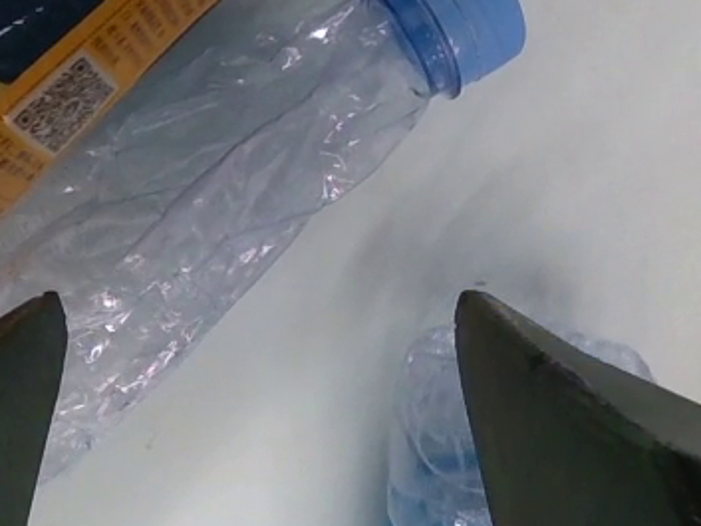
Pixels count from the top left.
Should a rope on the blue cap at (473, 8) be pulled rightwards to centre it in the frame? -> no
Between saying the blue cap at (473, 8) is on the photo's right and saying it is on the photo's left, which is accurate, the second or the first? -> the first
